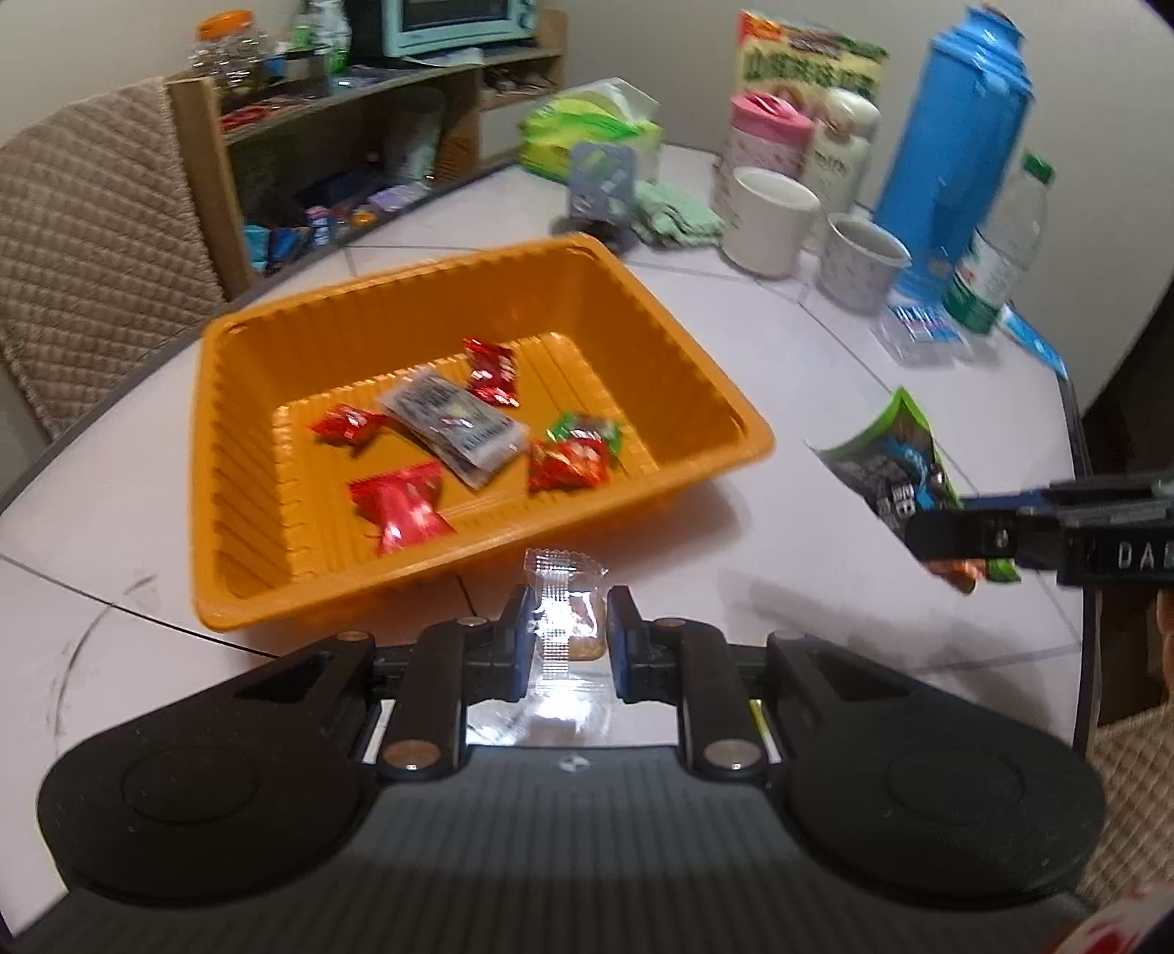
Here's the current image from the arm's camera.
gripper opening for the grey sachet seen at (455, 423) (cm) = 4.0
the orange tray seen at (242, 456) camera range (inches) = 10.1
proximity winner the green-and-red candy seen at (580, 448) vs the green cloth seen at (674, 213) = green-and-red candy
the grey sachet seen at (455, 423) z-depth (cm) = 29.9
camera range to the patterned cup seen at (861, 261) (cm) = 42.3
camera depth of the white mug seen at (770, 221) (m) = 0.433
